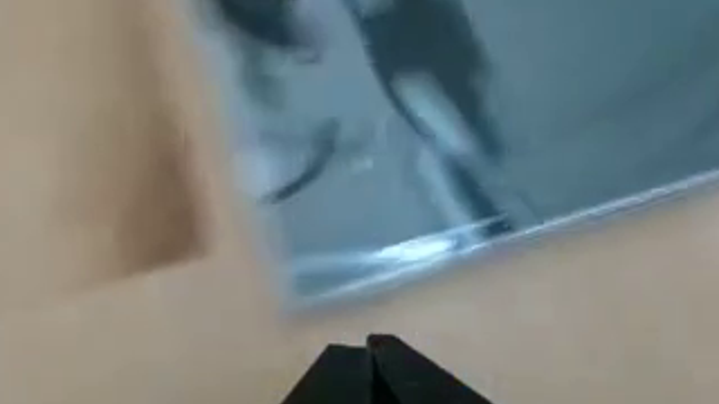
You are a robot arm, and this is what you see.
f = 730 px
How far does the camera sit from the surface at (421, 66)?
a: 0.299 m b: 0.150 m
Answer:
b: 0.150 m
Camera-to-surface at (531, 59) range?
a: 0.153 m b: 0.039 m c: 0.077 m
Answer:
a: 0.153 m
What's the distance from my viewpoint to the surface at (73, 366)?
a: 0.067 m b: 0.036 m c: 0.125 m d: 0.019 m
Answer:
c: 0.125 m
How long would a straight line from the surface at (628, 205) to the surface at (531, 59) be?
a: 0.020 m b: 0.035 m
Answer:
b: 0.035 m
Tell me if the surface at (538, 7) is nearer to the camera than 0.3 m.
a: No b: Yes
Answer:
b: Yes
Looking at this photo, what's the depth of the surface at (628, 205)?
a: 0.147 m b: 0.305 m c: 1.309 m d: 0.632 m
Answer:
a: 0.147 m
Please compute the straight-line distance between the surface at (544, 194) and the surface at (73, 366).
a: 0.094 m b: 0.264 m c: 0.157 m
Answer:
a: 0.094 m
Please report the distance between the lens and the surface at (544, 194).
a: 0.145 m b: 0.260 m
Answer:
a: 0.145 m
